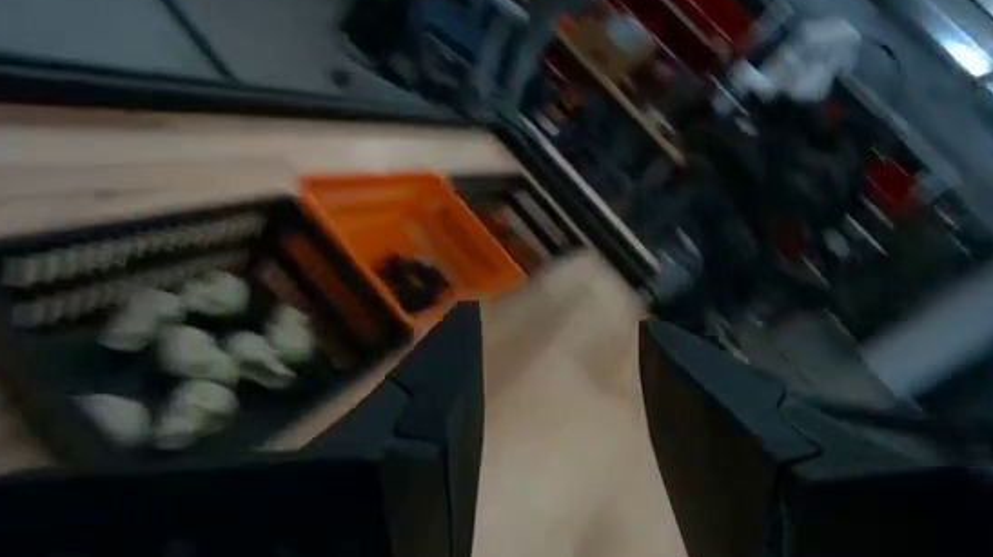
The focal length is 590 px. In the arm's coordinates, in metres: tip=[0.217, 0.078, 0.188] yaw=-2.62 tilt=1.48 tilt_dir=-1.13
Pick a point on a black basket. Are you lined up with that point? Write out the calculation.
Black basket: at (55, 276)
Going straight down, the gripper lands: below the image
Error right in the image ≈ -0.115 m
Error up in the image ≈ 0.109 m
Image right, in the arm's axes = (cos(yaw), sin(yaw)) = (cos(-2.62), sin(-2.62)) = (-0.867, -0.498)
Image up, in the arm's axes = (-sin(yaw), cos(yaw)) = (0.498, -0.867)
Move = error right × image right + error up × image up = -0.115 × (-0.867, -0.498) + 0.109 × (0.498, -0.867) = (0.154, -0.037) m
Target = tip + move = (0.217, 0.078) + (0.154, -0.037) = (0.371, 0.041) m
Distance to move = √(0.154² + (-0.037)²) = 0.158 m
Lined up (within 0.02 m)? 0.158 ≥ 0.02, so no
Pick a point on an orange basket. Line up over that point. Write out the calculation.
Orange basket: at (387, 214)
Going straight down, the gripper lands: below the image
Error right in the image ≈ -0.013 m
Error up in the image ≈ 0.332 m
Image right, in the arm's axes = (cos(yaw), sin(yaw)) = (cos(-2.62), sin(-2.62)) = (-0.867, -0.498)
Image up, in the arm's axes = (-sin(yaw), cos(yaw)) = (0.498, -0.867)
Move = error right × image right + error up × image up = -0.013 × (-0.867, -0.498) + 0.332 × (0.498, -0.867) = (0.177, -0.281) m
Target = tip + move = (0.217, 0.078) + (0.177, -0.281) = (0.394, -0.203) m
Distance to move = √(0.177² + (-0.281)²) = 0.332 m
Lined up before the move (within 0.02 m)? 0.332 ≥ 0.02, so no
